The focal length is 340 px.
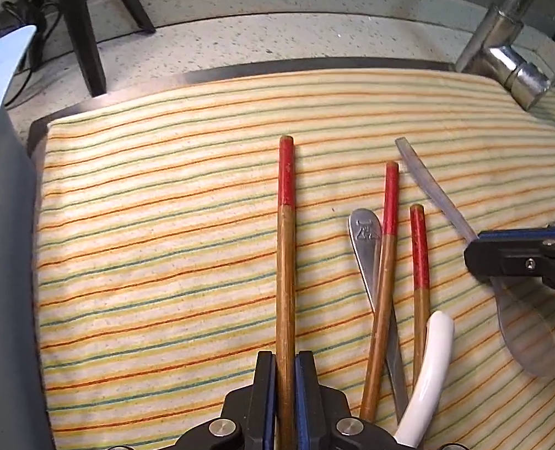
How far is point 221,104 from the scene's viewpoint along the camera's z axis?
18.3 cm

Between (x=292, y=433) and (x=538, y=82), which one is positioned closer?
(x=292, y=433)

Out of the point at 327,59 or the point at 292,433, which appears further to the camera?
the point at 327,59

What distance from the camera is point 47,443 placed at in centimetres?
9.5

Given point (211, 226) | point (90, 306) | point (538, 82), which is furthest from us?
point (538, 82)

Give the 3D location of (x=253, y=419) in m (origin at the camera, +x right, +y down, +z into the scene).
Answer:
(-0.007, 0.050, 0.078)

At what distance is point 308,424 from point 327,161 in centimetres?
13.0

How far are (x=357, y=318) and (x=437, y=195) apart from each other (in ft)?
0.276

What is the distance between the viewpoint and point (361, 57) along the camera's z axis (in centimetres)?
28.5

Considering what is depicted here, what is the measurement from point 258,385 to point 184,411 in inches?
1.61

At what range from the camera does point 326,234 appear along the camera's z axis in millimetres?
153

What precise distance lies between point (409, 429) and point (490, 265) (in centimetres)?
8.7

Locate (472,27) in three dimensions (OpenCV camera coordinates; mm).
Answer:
(277, -303, 377)

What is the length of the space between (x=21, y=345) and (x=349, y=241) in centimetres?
15.4

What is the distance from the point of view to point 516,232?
13.8cm

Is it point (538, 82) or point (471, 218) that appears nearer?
point (471, 218)

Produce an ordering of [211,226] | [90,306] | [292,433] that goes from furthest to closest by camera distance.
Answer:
1. [211,226]
2. [90,306]
3. [292,433]

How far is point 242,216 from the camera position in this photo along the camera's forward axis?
152mm

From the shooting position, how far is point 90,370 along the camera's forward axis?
0.368 ft

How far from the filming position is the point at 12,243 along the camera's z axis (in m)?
0.121

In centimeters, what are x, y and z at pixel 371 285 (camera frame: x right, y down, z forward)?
(4.2, 2.6, 14.5)

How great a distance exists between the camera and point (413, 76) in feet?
0.731

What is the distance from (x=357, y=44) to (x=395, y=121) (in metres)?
0.158
